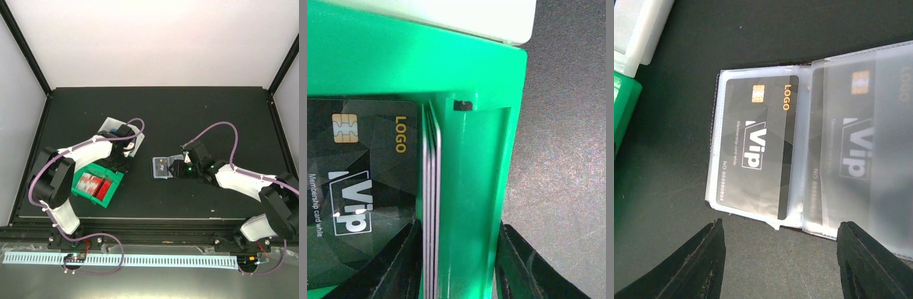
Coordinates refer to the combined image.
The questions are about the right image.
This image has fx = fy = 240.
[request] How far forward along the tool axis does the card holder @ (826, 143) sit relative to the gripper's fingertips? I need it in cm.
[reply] That'd be 4.6 cm.
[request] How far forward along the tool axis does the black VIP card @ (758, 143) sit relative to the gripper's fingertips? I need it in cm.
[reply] That'd be 6.6 cm.
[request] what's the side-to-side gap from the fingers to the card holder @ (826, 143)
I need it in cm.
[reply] I'd say 2.4 cm right.
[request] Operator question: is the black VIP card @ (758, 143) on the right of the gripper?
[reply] nope
